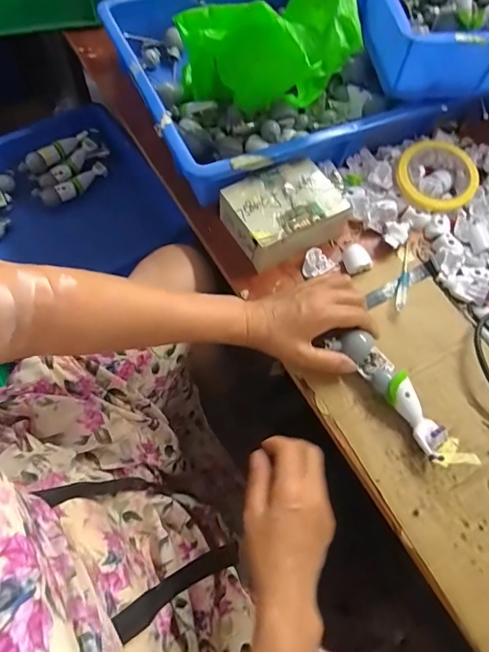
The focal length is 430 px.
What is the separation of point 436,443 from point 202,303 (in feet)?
0.840

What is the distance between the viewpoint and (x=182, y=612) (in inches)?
16.07

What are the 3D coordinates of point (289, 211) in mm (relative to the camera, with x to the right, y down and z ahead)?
(50, -128, 476)

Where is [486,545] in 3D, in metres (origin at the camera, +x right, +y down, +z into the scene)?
(0.210, 0.190, 0.378)

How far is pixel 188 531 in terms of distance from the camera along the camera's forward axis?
1.658 ft

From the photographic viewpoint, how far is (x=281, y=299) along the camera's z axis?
44.1 centimetres

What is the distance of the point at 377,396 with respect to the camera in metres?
0.438

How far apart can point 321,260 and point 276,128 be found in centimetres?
18.5

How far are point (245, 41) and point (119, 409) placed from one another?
17.08 inches

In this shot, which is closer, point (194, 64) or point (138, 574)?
point (138, 574)

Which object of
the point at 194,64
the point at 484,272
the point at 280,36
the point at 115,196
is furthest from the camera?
the point at 115,196

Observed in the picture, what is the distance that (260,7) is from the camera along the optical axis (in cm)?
43.5

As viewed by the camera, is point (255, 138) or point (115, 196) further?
point (115, 196)

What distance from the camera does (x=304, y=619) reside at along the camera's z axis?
0.324 meters

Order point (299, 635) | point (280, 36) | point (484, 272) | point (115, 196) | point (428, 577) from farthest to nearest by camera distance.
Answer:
point (115, 196) → point (484, 272) → point (280, 36) → point (428, 577) → point (299, 635)

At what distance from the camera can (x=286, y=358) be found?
0.416 meters

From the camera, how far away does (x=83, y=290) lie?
34.3 centimetres

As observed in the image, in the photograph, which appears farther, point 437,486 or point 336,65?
point 336,65

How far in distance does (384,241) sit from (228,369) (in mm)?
489

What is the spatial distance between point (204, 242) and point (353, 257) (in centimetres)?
18.4

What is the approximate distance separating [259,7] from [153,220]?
0.453 meters

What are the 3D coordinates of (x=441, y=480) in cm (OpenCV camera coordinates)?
(18.2, 14.3, 40.2)

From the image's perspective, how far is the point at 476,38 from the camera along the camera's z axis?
1.496 feet
